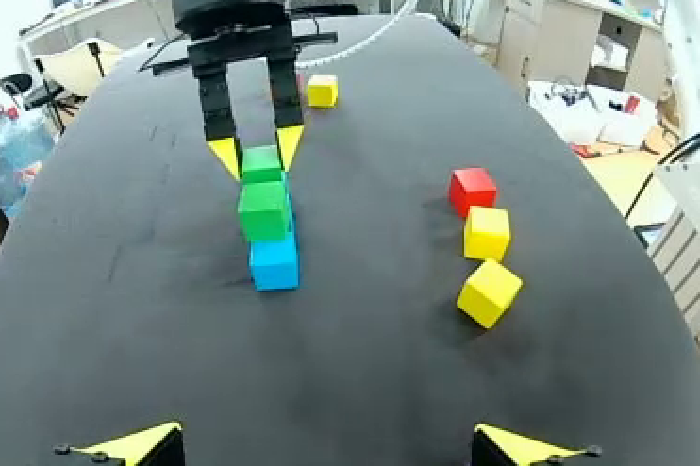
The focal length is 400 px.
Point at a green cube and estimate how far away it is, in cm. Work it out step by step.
Pixel: (263, 206)
Opposite edges: (264, 183), (264, 240)
Size in pixels = 240 - 183 = 57 px
Physical size ≈ 4.0 cm
Distance = focal length × physical size / size in pixels = 400 × 4.0 / 57 = 28.1 cm
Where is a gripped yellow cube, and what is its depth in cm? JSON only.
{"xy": [321, 87], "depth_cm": 42.9}
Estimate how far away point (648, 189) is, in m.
1.501
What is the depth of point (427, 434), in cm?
22.2
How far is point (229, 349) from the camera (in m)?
0.263
